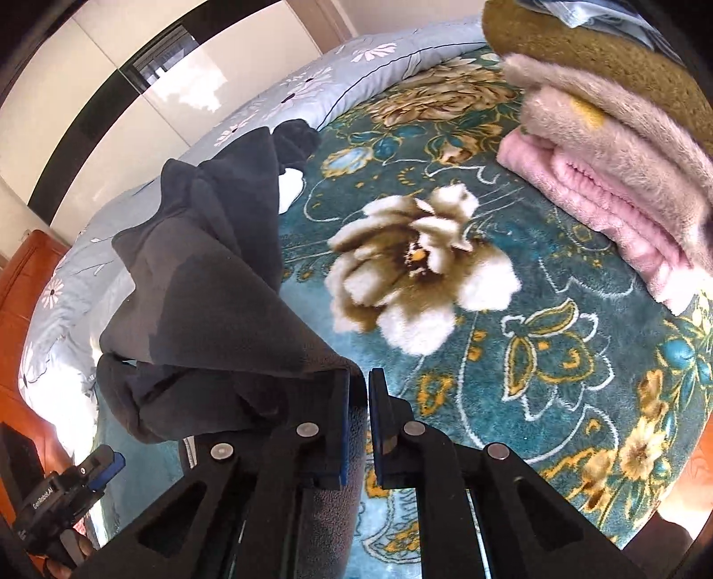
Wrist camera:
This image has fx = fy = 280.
### How far is the spot at (523,366) from where the picture was taken in centimeters?
I'd estimate 14.3 cm.

### How far from the camera would you say the spot at (157,140) is in centimeters?
Maybe 110.1 cm.

### what depth is the spot at (436,420) at
[centimeters]
That's 15.4 cm.

### quick q: the spot at (508,299) under 40 cm from the cam? Reply YES or NO.
YES

### Which of the spot at (559,286) and the spot at (281,85) is the camera farther from?
It's the spot at (281,85).

### What distance is the spot at (481,424) from the camera at in centimeters?
Close to 14.1 cm.

### What's the length of the vector from the spot at (436,420) to the spot at (523,366) in centimeters?
Best guess: 6.4 cm.

